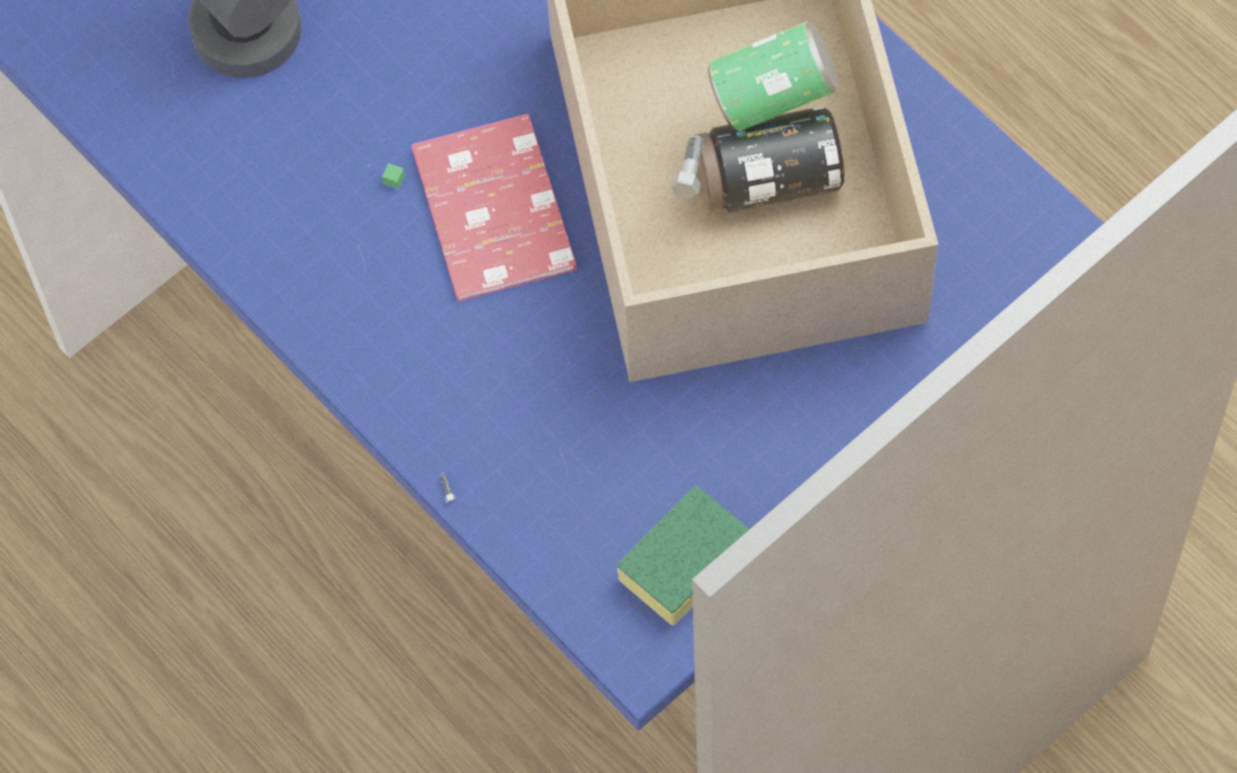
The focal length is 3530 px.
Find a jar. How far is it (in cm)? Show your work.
Location: (771, 161)
Endpoints: (698, 174), (839, 146)
Size in the image = √((839 - 698)² + (174 - 146)²) = 144 px
Real size ≈ 14.1 cm
Depth = focal length × real size / size in the image = 3530 × 14.1 / 144 = 345.6 cm
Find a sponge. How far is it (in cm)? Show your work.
Location: (678, 553)
Endpoints: (642, 600), (722, 506)
Size in the image = √((722 - 642)² + (600 - 506)²) = 123 px
Real size ≈ 11.8 cm
Depth = focal length × real size / size in the image = 3530 × 11.8 / 123 = 338.7 cm
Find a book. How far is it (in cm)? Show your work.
Location: (493, 208)
Endpoints: (435, 224), (550, 190)
Size in the image = √((550 - 435)² + (224 - 190)²) = 120 px
Real size ≈ 12.1 cm
Depth = focal length × real size / size in the image = 3530 × 12.1 / 120 = 355.9 cm
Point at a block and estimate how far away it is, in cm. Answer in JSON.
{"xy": [393, 176], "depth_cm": 353.3}
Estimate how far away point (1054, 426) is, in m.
3.15
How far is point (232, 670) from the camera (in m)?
4.28
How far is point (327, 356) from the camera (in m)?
3.47
